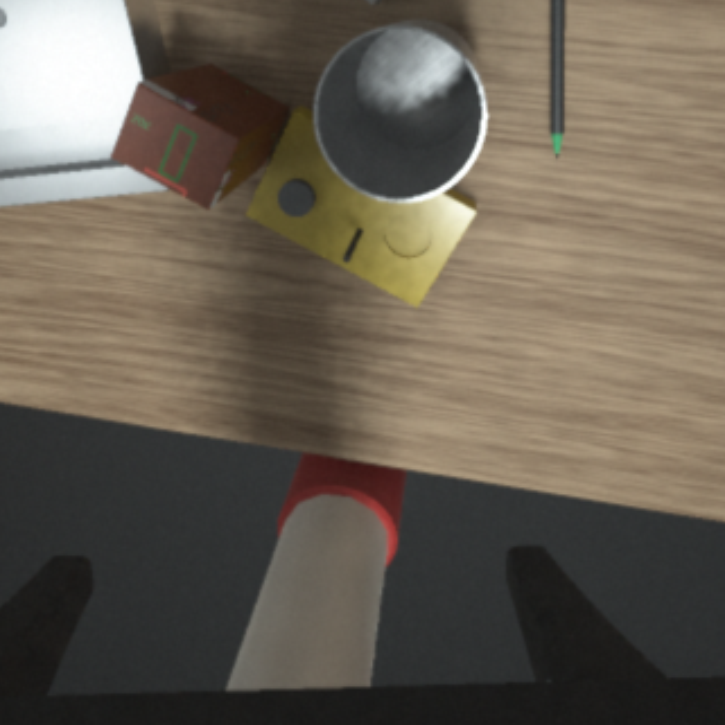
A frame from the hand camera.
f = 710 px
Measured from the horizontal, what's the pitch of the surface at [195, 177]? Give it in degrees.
0
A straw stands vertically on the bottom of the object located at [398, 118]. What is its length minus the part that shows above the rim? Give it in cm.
11.4
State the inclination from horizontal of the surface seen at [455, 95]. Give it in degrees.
0
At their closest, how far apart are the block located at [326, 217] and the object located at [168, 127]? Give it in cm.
0.5
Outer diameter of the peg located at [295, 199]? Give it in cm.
2.1
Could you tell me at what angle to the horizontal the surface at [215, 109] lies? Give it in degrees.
90
